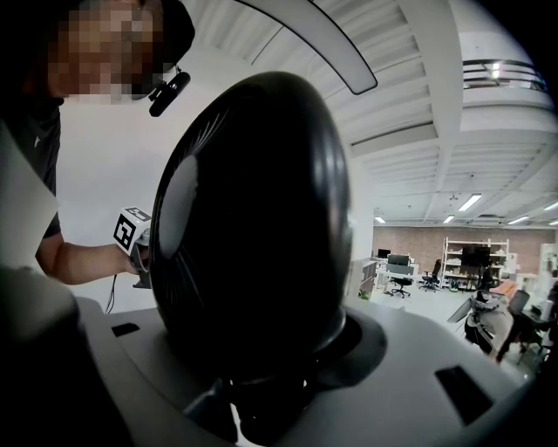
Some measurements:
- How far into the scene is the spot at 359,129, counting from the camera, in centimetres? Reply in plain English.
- I'd estimate 121 centimeters.
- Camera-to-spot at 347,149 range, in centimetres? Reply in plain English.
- It's about 142 centimeters away.
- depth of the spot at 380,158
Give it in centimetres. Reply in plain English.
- Roughly 160 centimeters from the viewpoint.
